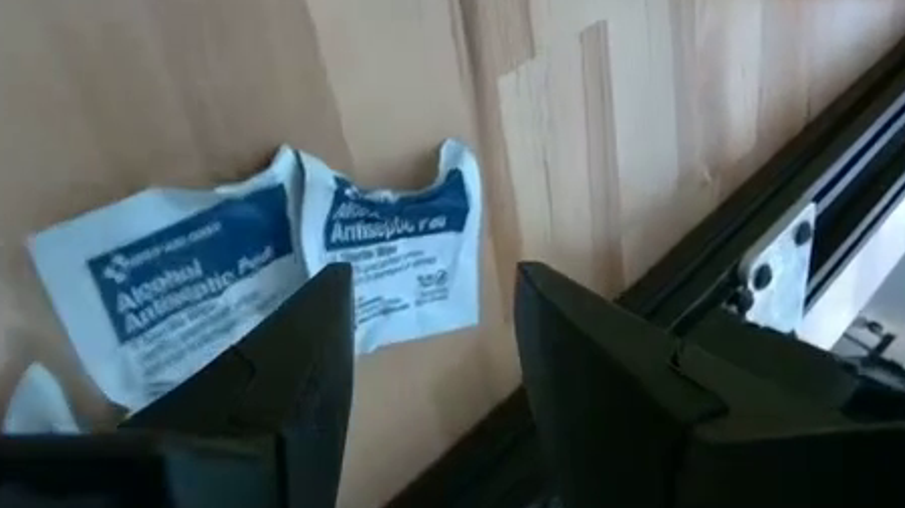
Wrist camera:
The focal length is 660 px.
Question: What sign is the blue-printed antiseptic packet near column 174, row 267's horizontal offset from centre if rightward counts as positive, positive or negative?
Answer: negative

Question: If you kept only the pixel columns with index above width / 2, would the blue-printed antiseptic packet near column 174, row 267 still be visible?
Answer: no

